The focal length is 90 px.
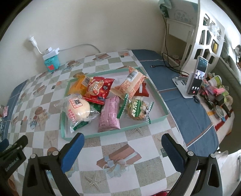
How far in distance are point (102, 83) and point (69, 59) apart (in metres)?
0.44

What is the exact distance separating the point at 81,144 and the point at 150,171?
17.3cm

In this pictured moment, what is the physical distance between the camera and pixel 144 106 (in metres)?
0.22

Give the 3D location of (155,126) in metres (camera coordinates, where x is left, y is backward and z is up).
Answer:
(-0.094, -0.243, -0.058)

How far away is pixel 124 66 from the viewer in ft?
1.32

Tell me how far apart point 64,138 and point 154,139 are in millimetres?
233

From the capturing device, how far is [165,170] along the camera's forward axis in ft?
0.55

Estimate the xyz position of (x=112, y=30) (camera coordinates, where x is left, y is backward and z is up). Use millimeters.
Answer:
(56, -412, 442)

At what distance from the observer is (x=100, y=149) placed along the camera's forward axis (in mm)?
207

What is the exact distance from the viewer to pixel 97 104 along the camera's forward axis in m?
0.25

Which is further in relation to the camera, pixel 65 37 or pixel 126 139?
pixel 65 37

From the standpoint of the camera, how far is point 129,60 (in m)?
0.44

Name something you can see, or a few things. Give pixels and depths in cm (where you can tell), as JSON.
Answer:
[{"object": "pink plastic snack pouch", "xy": [109, 114], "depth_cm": 21.3}, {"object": "red foil snack bag", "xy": [98, 89], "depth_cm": 24.1}, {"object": "shallow mint-green rectangular cardboard tray", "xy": [160, 116]}, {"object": "clear-wrapped pale round bun", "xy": [78, 111]}]

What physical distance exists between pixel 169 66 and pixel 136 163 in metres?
0.49

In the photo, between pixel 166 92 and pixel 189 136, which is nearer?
pixel 189 136

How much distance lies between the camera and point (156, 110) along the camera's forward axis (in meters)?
0.27

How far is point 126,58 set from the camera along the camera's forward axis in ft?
1.50

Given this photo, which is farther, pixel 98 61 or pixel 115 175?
pixel 98 61
